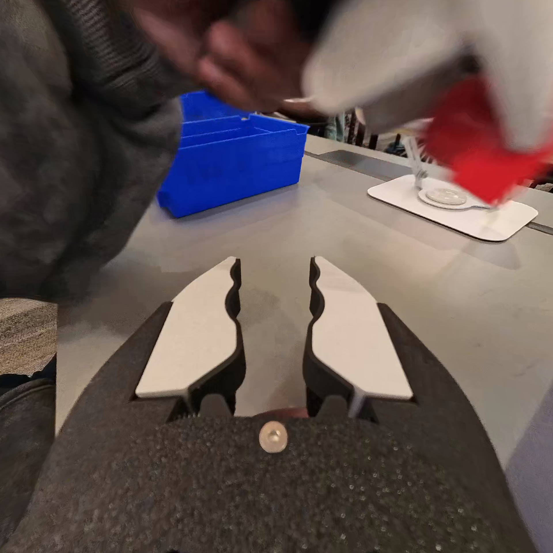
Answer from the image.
Tell me by how much point (437, 192) is farther from the camera than point (293, 314). 18.3 cm farther.
Point (111, 131) is how far from the camera? The depth is 15.2 cm.
How far is point (124, 386) from where the picture was taken? That's 6.2 cm.
For this photo, is point (283, 382) or point (354, 104) closer to the camera? Point (354, 104) is closer.
Range to point (208, 318)? It's about 8.4 cm away.
